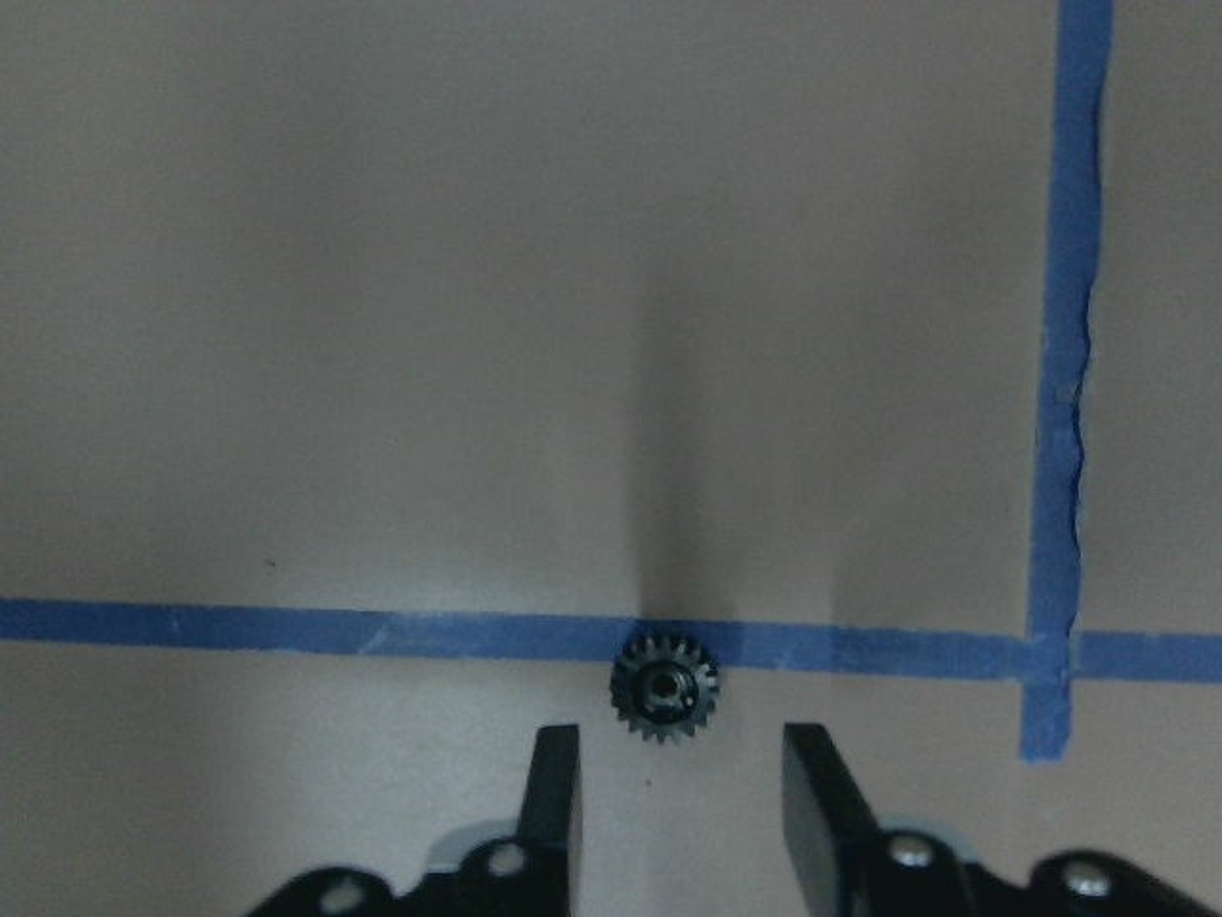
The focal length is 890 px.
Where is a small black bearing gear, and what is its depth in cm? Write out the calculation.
Location: (663, 677)
Opposite edges: (611, 688), (718, 688)
Size in the image = 718 − 611 = 107 px
Physical size ≈ 2.2 cm
Depth = focal length × physical size ÷ size in the image = 890 × 2.2 ÷ 107 = 18.3 cm
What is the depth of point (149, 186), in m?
0.19
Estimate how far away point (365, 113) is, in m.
0.18
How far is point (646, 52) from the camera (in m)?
0.18
